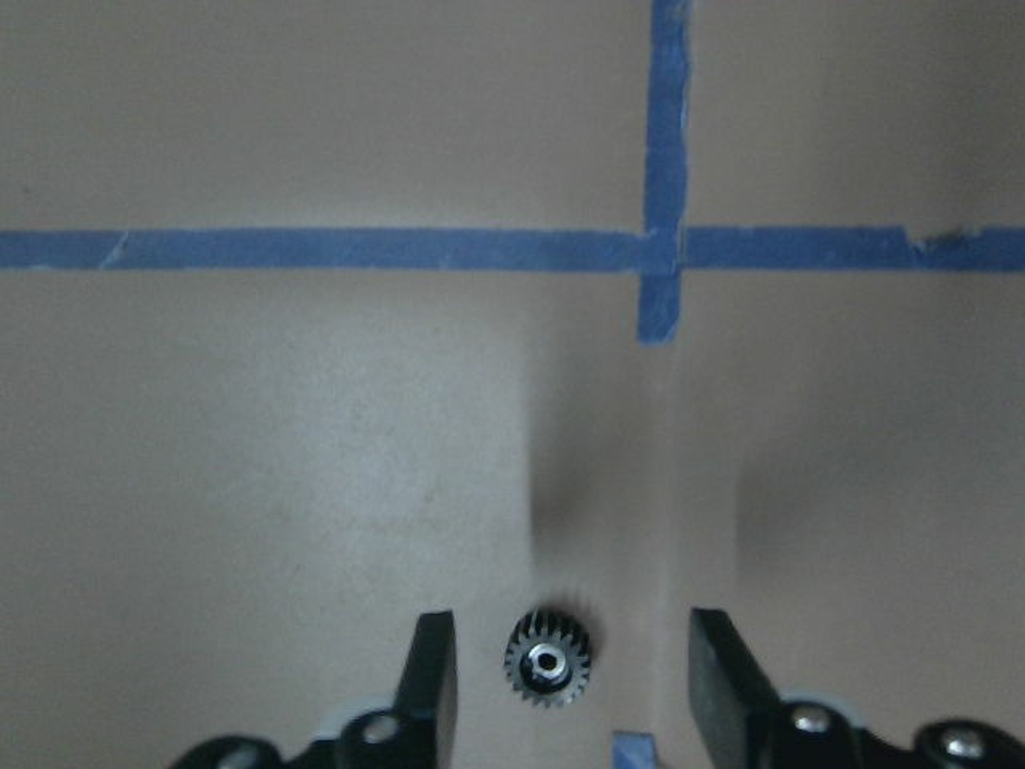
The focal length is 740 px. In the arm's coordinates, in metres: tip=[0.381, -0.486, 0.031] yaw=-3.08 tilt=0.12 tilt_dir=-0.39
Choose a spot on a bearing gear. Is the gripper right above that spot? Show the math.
Bearing gear: pixel (550, 644)
Going straight down, the gripper lands at: (575, 601)
Error right in the picture ≈ -0.006 m
Error up in the picture ≈ -0.010 m
Picture right, in the arm's axes = (cos(yaw), sin(yaw)) = (cos(-3.08), sin(-3.08)) = (-0.998, -0.062)
Picture up, in the arm's axes = (-sin(yaw), cos(yaw)) = (0.062, -0.998)
Move = error right · picture right + error up · picture up = -0.006 · (-0.998, -0.062) + (-0.010) · (0.062, -0.998) = (0.005, 0.010) m
New position = tip + move = (0.381, -0.486) + (0.005, 0.010) = (0.386, -0.476) m
Distance to move = √(0.005² + 0.010²) = 0.011 m
Lined up (within 0.02 m)? 0.011 < 0.02, so yes
